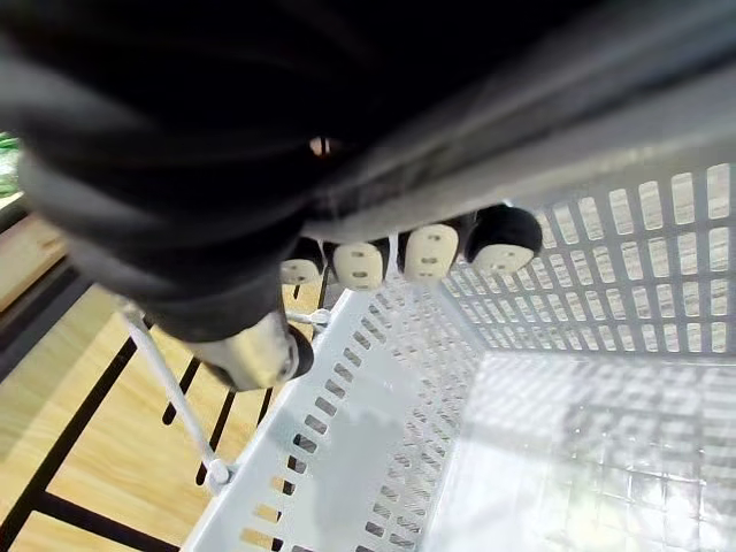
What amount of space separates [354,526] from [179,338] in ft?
0.730

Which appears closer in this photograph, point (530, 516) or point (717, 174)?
point (717, 174)

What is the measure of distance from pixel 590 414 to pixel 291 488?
0.233 meters

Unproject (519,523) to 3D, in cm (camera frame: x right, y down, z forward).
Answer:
(12.3, 18.0, 26.7)

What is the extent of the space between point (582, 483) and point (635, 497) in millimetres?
34

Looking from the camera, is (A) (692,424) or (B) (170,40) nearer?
(B) (170,40)

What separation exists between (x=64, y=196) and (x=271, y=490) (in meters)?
0.191

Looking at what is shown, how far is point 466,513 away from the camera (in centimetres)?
28.6

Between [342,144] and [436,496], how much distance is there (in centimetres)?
31.7

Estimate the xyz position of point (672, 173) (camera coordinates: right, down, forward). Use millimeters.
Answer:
(153, -57, 168)

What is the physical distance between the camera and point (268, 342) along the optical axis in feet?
0.290

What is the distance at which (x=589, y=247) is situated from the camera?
0.721 feet

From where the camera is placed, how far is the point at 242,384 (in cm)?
10.0

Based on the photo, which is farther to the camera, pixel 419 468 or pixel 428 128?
pixel 419 468

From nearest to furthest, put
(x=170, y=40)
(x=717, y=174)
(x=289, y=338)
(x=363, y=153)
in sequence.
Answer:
1. (x=170, y=40)
2. (x=363, y=153)
3. (x=289, y=338)
4. (x=717, y=174)

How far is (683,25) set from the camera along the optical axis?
0.038 meters

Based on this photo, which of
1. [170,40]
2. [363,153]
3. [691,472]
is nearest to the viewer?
[170,40]

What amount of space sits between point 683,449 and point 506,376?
0.434 feet

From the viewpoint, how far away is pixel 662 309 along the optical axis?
0.756ft

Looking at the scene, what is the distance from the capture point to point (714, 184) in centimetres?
16.9

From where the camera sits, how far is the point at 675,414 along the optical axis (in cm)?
25.1

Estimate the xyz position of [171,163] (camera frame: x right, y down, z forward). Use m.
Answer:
(-0.026, -0.018, 0.049)

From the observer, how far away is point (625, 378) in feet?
0.896
